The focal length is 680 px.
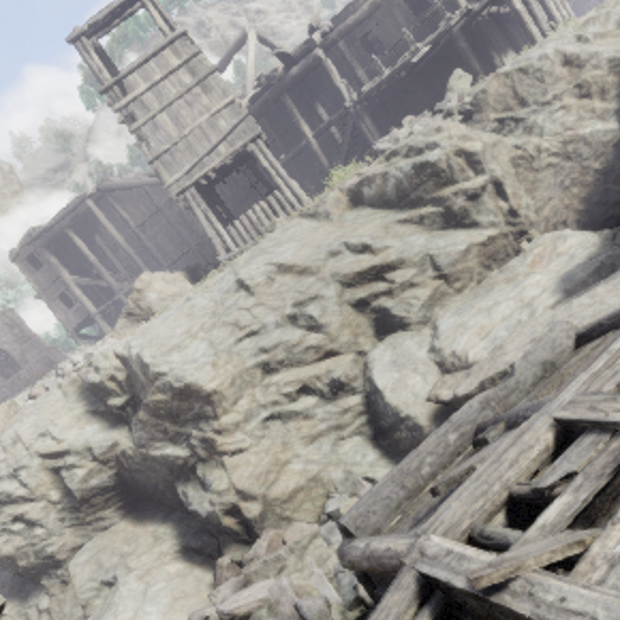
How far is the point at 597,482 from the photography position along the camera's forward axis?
5.31 m

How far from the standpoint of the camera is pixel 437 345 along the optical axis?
52.1ft

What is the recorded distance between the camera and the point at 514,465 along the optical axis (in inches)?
252

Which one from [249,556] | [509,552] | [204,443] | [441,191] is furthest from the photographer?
[441,191]

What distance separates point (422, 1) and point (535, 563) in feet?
115

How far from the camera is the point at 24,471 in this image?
1911 centimetres

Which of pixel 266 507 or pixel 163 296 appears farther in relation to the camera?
pixel 163 296

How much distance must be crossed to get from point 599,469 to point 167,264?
42.6 meters

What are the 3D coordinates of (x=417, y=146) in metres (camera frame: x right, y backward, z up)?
(2.95, -19.10, 4.14)

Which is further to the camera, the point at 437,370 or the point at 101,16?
the point at 101,16

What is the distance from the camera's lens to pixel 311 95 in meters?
32.5

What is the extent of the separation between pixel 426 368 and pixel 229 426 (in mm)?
4765

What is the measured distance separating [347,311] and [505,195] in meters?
5.47

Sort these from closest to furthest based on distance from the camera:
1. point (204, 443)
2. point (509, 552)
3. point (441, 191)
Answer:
1. point (509, 552)
2. point (204, 443)
3. point (441, 191)

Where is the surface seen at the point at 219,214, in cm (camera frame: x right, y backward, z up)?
(-337, -2881, 343)

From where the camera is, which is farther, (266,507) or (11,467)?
(11,467)

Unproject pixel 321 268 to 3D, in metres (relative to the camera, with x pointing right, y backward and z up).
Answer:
(0.37, -17.78, 0.92)

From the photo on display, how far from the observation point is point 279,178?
25182mm

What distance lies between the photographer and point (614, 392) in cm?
645

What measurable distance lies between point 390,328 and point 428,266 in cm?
190

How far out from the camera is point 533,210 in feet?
64.0

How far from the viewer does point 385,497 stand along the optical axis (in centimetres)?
817

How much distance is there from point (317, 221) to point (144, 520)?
9.56 meters
